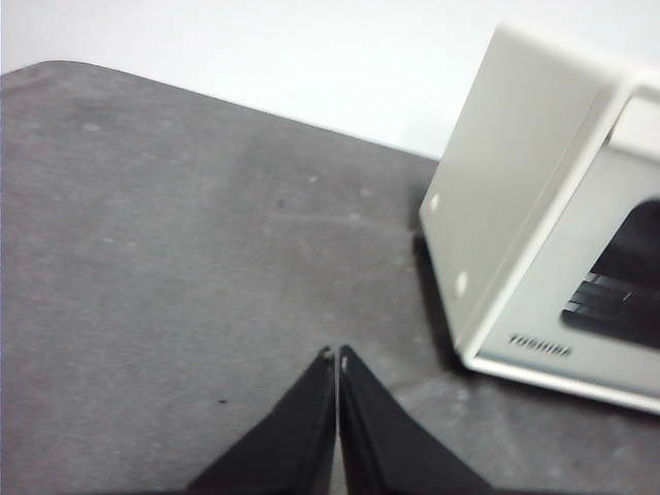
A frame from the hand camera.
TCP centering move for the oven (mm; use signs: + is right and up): +102, +1
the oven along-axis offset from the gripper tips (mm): 129
